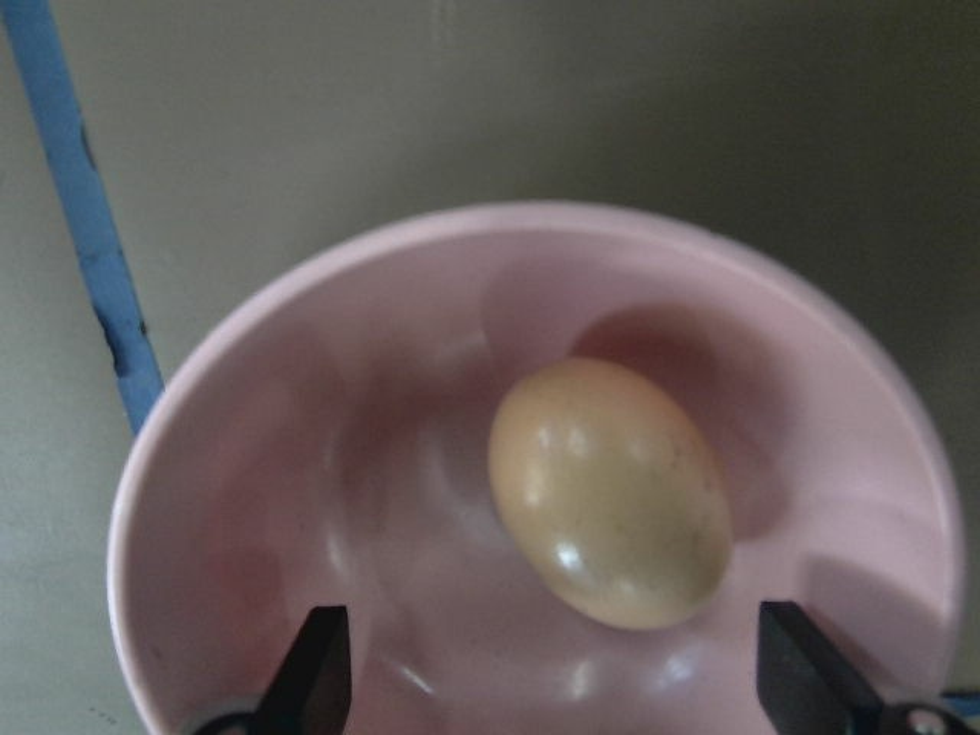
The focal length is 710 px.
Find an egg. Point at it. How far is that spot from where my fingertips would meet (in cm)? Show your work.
Where the fingertips would meet: pixel (548, 624), depth ≈ 16.0 cm
Egg: pixel (610, 501), depth ≈ 12.7 cm
Ahead = object depth − fingertip depth = 12.7 − 16.0 = -3.3 cm
Right of the fingertips ≈ 0.9 cm
Down from the fingertips ≈ -3.4 cm
Total distance = √(ahead² + right² + down²) = √((-3.3)² + 0.9² + (-3.4)²) = 4.8 cm
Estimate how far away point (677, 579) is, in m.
0.130
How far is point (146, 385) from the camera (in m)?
0.160
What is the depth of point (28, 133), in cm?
14.4
